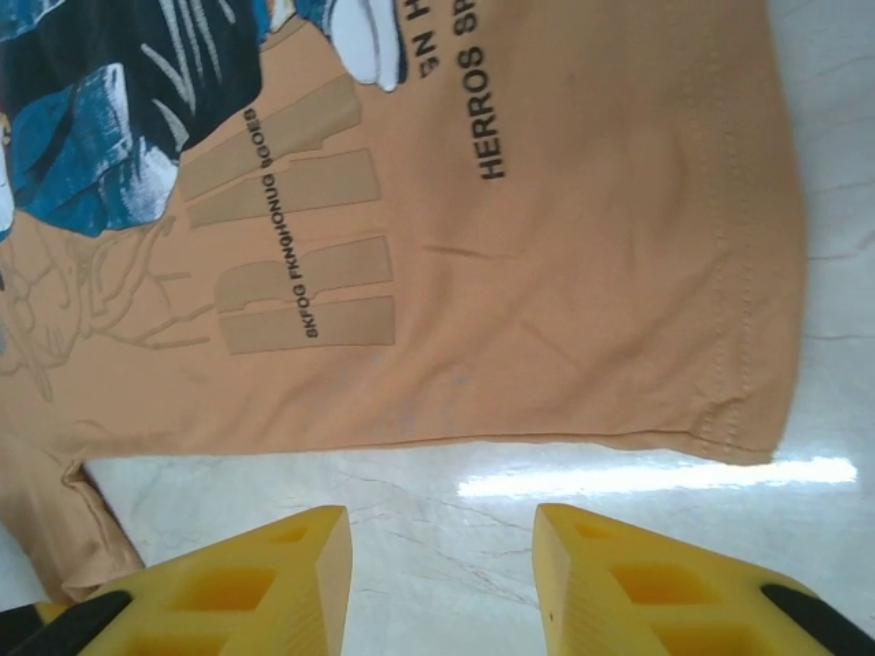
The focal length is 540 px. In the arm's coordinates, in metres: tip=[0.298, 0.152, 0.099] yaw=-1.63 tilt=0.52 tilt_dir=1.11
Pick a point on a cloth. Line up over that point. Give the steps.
Cloth: pixel (539, 242)
Going straight down, the gripper lands at: (569, 374)
Gap right in the image ≈ -0.011 m
Gap up in the image ≈ 0.040 m
Image right, in the arm's axes = (cos(yaw), sin(yaw)) = (cos(-1.63), sin(-1.63)) = (-0.059, -0.998)
Image up, in the arm's axes = (-sin(yaw), cos(yaw)) = (0.998, -0.059)
Move = gap right * image right + gap up * image up = -0.011 * (-0.059, -0.998) + 0.040 * (0.998, -0.059) = (0.041, 0.009) m
New position = tip + move = (0.298, 0.152) + (0.041, 0.009) = (0.339, 0.161) m
Length of the move = sqrt(0.041^2 + 0.009^2) = 0.042 m
Lined up before the move (within 0.02 m)? 0.042 >= 0.02, so no
